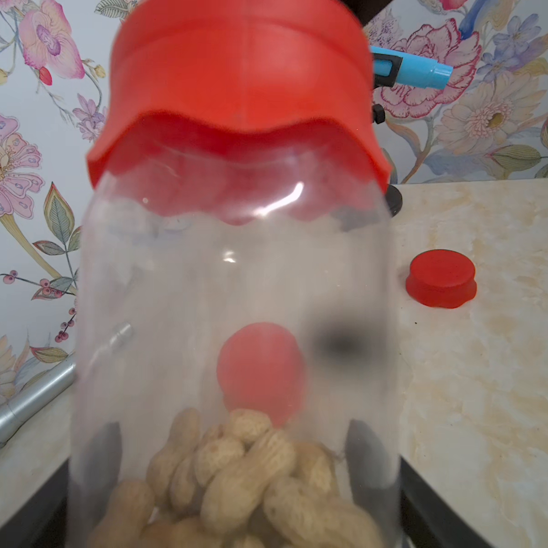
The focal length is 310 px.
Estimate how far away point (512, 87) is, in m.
0.480
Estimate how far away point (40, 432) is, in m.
0.403
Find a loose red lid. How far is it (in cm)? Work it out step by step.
Location: (441, 280)
Edge pixels: (439, 307), (444, 249)
Apparent size = sqrt((444 - 439)**2 + (307 - 249)**2) = 58 px
Real size ~ 7.1 cm
Distance = focal length * real size / apparent size = 310 * 7.1 / 58 = 37.9 cm
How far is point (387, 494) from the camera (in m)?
0.073
